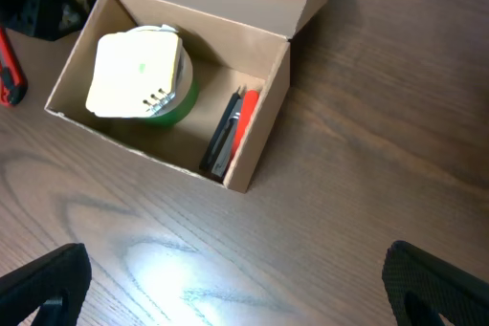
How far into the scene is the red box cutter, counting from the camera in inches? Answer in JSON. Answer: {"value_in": 16.0}
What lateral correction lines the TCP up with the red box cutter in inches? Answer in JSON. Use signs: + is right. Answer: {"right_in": -11.6}
